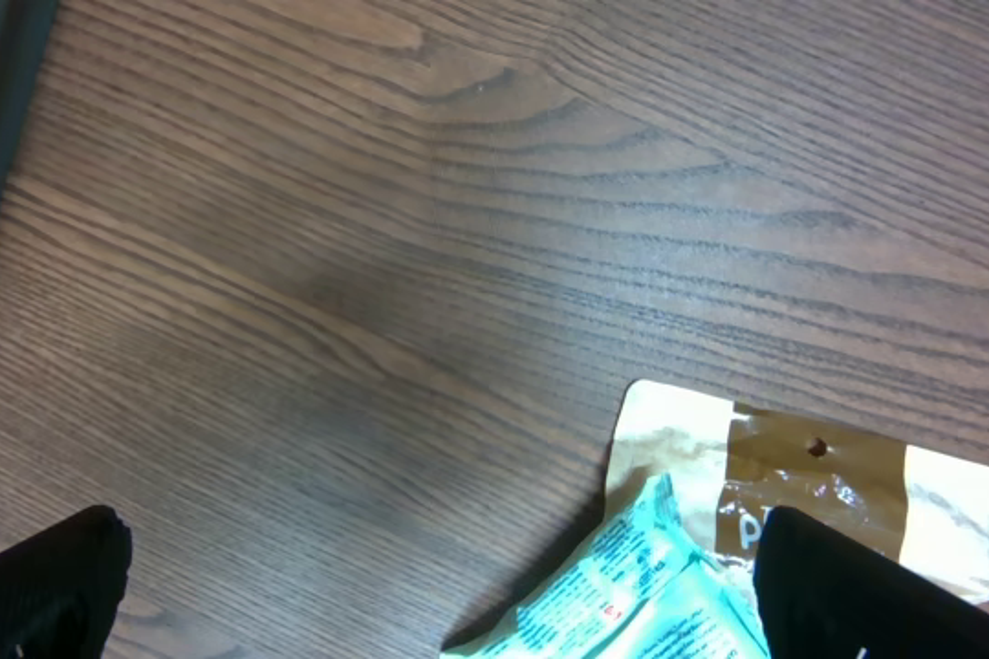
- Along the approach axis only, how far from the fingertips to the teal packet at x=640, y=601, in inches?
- 3 in
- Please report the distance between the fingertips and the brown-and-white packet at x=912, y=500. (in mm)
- 243 mm
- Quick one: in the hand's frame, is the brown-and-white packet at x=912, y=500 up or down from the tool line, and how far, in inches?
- Down by 4 in
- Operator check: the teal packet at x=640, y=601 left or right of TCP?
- Right
